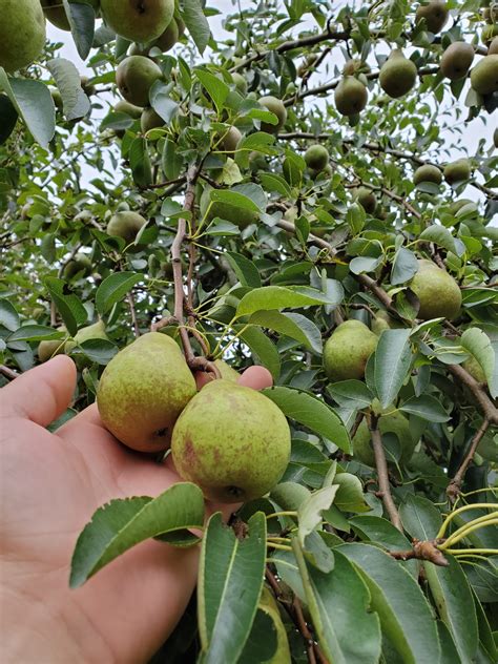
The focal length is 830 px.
Operator: distance from camera to the green pear at pixel (231, 442)? Roughly is fine.
Robot: approx. 41 centimetres
Operator: Say which is nearer to the lens: the green leaf at pixel (135, 526) or the pear with brown speckles at pixel (145, 392).
Robot: the green leaf
Operator: How much distance separates the camera from the spot at (109, 406)? Roughly is fine.
Robot: approx. 47 centimetres
